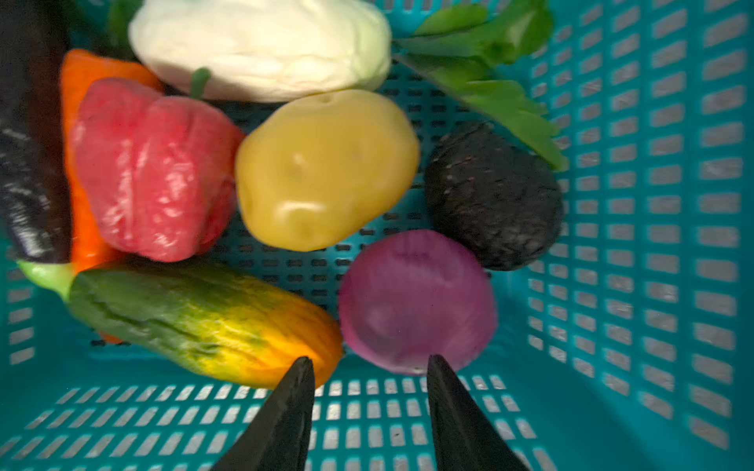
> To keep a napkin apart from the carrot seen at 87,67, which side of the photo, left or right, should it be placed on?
right
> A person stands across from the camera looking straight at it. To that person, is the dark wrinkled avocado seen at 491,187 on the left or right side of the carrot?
left
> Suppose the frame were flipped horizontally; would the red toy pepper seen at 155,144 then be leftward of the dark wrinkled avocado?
no
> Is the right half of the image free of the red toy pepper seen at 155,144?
yes
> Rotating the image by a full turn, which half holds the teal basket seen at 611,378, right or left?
right
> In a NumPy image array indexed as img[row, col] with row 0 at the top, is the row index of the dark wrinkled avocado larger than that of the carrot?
yes
